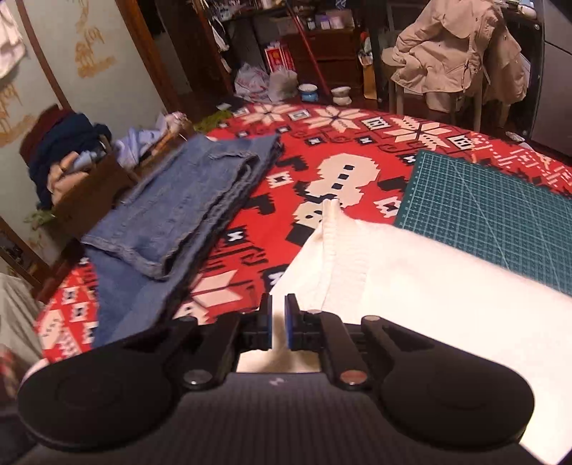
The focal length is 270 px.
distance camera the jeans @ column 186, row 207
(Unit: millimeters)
266 mm
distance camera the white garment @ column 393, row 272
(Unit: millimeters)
180 mm
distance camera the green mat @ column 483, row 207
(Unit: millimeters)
207 mm
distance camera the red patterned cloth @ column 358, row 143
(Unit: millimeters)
320 mm
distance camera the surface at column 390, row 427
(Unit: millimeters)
38 mm
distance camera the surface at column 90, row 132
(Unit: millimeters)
997 mm
